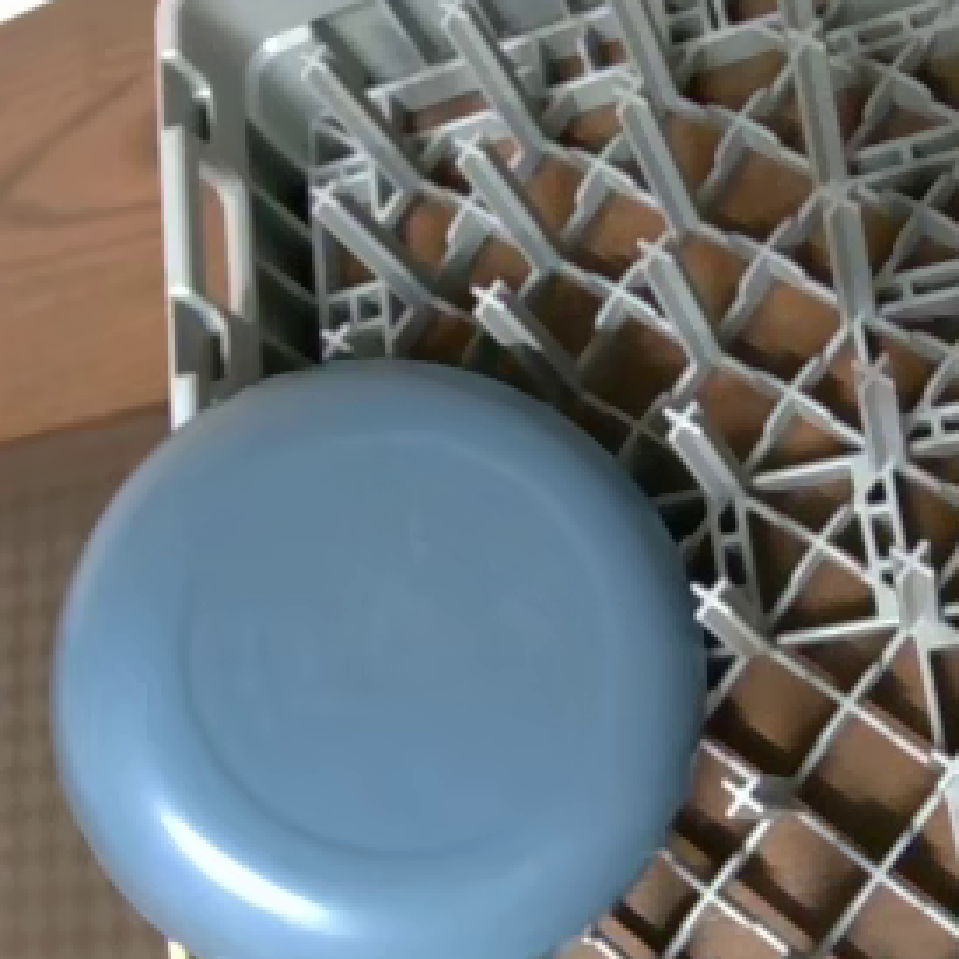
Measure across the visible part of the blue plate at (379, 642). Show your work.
True size ≈ 17.9 cm
Edges: (54, 686), (701, 686)
Apparent size = 701 − 54 = 647 px
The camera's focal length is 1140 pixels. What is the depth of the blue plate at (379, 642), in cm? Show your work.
Depth = focal length × true size / apparent size = 1140 × 17.9 / 647 = 31.5 cm
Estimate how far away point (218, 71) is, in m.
0.426
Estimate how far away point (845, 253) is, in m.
0.349
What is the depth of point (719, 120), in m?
0.417
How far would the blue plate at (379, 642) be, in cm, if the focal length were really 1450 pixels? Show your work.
Depth = focal length × true size / apparent size = 1450 × 17.9 / 647 = 40.1 cm
